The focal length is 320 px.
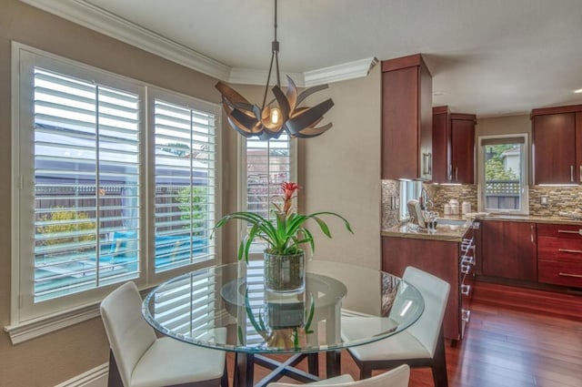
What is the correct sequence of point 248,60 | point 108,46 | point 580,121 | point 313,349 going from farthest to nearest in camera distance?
1. point 580,121
2. point 248,60
3. point 108,46
4. point 313,349

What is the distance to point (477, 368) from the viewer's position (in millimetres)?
2449

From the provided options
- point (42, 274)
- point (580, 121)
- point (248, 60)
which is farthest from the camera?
point (580, 121)

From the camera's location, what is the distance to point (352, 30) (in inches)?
94.6

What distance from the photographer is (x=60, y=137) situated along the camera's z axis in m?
1.95

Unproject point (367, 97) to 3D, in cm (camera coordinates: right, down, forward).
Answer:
(74, -92, 308)

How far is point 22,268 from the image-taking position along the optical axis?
180 centimetres

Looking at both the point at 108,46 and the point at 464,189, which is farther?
the point at 464,189

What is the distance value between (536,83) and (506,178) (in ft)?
6.30

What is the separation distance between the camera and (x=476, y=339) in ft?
9.59

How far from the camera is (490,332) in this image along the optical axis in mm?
3041

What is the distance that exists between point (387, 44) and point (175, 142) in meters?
1.94

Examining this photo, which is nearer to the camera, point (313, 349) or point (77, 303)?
point (313, 349)

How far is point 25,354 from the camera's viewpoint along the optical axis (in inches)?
72.4

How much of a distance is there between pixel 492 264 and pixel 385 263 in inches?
100

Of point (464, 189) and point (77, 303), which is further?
point (464, 189)

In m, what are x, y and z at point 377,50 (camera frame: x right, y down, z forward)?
(0.75, -1.23, 2.78)

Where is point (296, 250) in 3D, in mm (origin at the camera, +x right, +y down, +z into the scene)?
(28, 321, 1800)

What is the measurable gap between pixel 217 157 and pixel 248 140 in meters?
0.39

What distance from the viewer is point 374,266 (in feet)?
10.1

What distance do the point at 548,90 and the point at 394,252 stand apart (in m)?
2.88

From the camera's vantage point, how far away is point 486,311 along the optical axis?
11.7 feet

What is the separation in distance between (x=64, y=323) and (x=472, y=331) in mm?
3363
